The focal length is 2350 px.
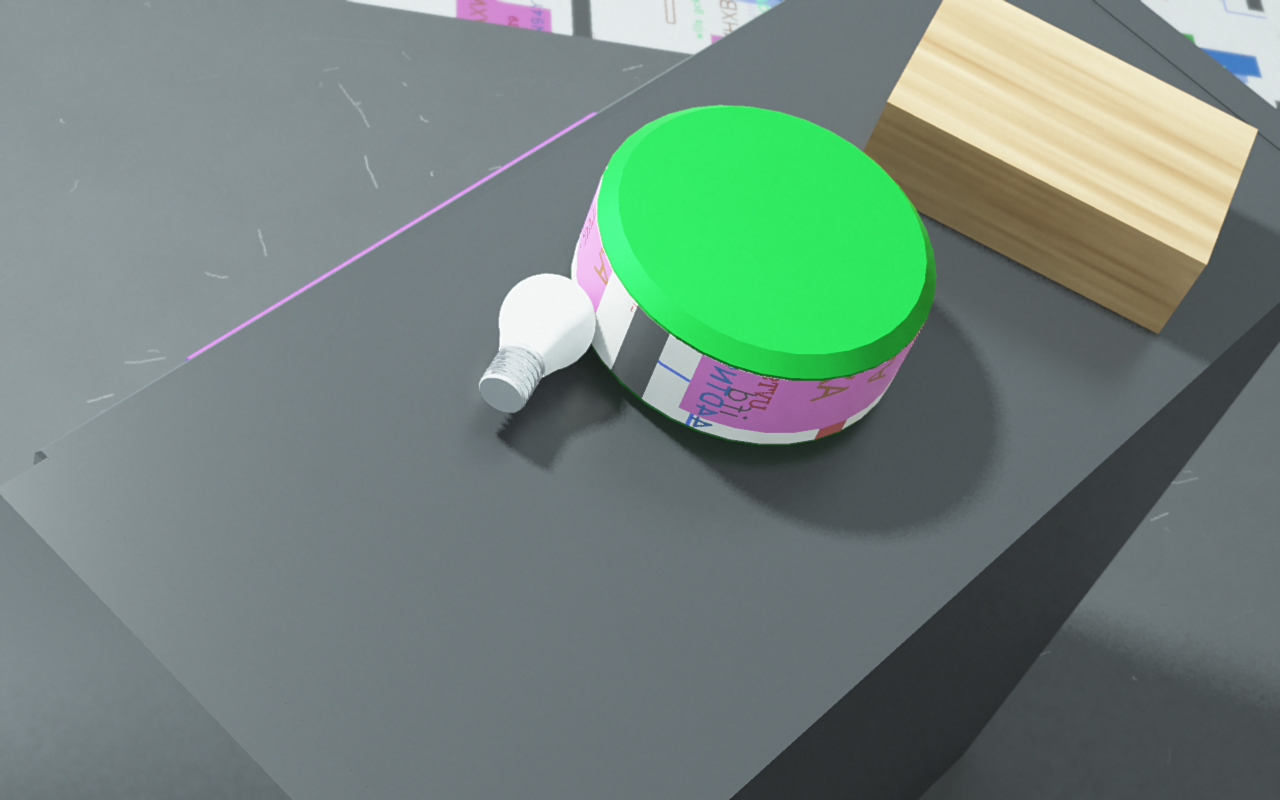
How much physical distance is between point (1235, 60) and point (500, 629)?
7.475ft

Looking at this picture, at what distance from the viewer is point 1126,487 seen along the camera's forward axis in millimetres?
680

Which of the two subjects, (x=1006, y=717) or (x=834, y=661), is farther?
(x=1006, y=717)

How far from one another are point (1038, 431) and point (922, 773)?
0.282m

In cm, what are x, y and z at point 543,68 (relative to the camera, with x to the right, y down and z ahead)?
(-4.5, -15.5, 110.0)

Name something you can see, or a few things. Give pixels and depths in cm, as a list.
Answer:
- can (753,274): 54.9 cm

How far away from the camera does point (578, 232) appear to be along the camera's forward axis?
59.0 cm

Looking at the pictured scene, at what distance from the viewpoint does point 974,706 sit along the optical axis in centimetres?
81.0

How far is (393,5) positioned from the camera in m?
2.344

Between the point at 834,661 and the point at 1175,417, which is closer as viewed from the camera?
the point at 834,661

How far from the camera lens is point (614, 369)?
22.00 inches

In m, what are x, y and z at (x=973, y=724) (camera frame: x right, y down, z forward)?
(0.123, 0.119, 0.862)

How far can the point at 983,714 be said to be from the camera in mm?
864

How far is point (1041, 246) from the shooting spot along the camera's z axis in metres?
0.618

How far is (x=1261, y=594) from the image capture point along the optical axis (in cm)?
102.1

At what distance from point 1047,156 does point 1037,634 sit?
240 mm

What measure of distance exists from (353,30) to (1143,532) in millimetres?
424

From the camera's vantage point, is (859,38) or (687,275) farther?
(859,38)
